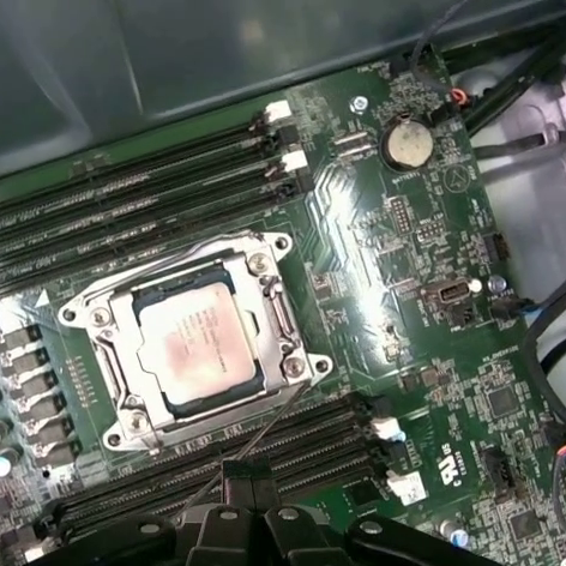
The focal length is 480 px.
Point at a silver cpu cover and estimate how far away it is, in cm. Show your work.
Pixel: (194, 335)
Edges: (103, 374), (289, 307)
Size in pixels = sqrt((289 - 103)**2 + (374 - 307)**2) = 198 px
Actual size ~ 8.2 cm
Distance = focal length * actual size / size in pixels = 480 * 8.2 / 198 = 19.9 cm
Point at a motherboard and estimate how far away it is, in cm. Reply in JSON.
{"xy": [77, 330], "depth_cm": 19.9}
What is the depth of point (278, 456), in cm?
20.2
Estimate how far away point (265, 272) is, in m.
0.200
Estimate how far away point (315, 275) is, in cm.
20.6
